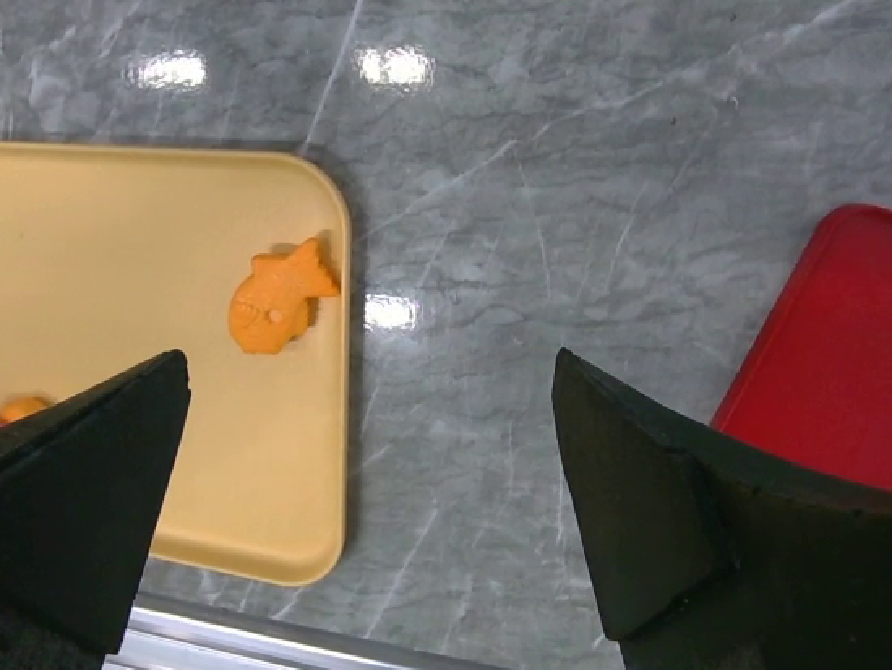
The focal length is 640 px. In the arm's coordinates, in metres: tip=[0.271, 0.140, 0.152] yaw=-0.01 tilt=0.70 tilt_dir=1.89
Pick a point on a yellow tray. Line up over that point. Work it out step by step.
Yellow tray: pixel (25, 268)
Spot straight below the gripper: (463, 264)
Offset right in the image ≈ -0.235 m
Offset up in the image ≈ -0.012 m
Image right, in the arm's axes = (cos(yaw), sin(yaw)) = (cos(-0.01), sin(-0.01)) = (1.000, -0.010)
Image up, in the arm's axes = (-sin(yaw), cos(yaw)) = (0.010, 1.000)
Move = offset right × image right + offset up × image up = -0.235 × (1.000, -0.010) + (-0.012) × (0.010, 1.000) = (-0.235, -0.010) m
New position = tip + move = (0.271, 0.140) + (-0.235, -0.010) = (0.036, 0.130) m
Distance to move = √((-0.235)² + (-0.010)²) = 0.235 m
Lined up already (within 0.02 m)? 0.235 ≥ 0.02, so no
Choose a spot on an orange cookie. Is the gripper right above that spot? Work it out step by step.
Orange cookie: pixel (270, 313)
Spot straight below the gripper: (463, 264)
Offset right in the image ≈ -0.086 m
Offset up in the image ≈ -0.024 m
Image right, in the arm's axes = (cos(yaw), sin(yaw)) = (cos(-0.01), sin(-0.01)) = (1.000, -0.010)
Image up, in the arm's axes = (-sin(yaw), cos(yaw)) = (0.010, 1.000)
Move = offset right × image right + offset up × image up = -0.086 × (1.000, -0.010) + (-0.024) × (0.010, 1.000) = (-0.086, -0.023) m
New position = tip + move = (0.271, 0.140) + (-0.086, -0.023) = (0.185, 0.117) m
Distance to move = √((-0.086)² + (-0.023)²) = 0.089 m
Lined up (within 0.02 m)? 0.089 ≥ 0.02, so no
